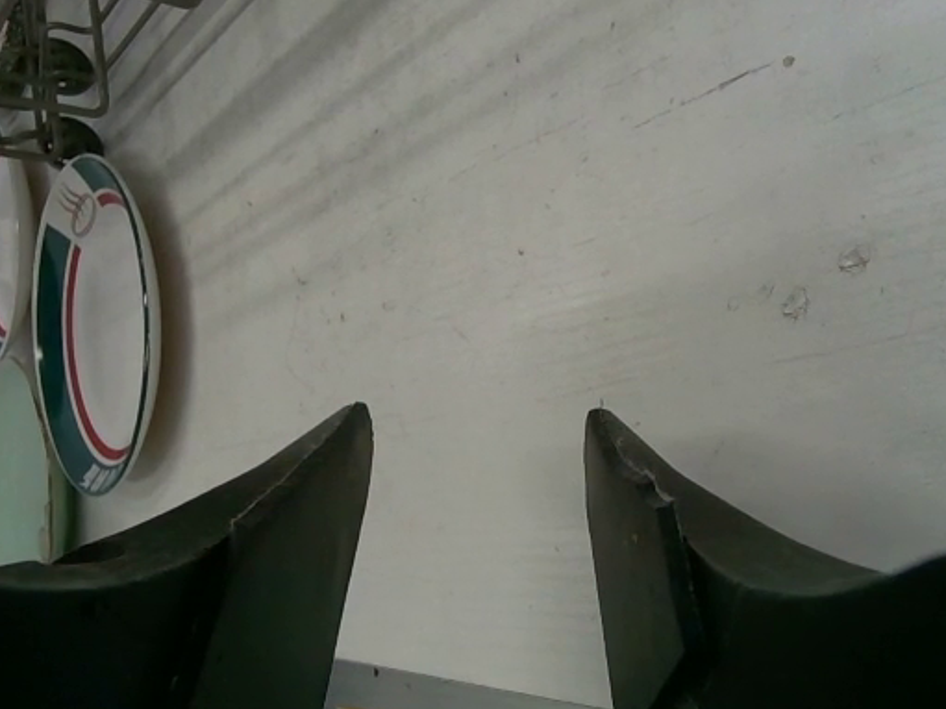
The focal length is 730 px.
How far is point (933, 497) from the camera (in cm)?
14.5
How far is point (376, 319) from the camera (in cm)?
27.0
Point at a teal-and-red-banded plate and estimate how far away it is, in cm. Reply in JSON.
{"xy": [97, 323], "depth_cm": 46.1}
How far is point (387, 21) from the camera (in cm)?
26.0
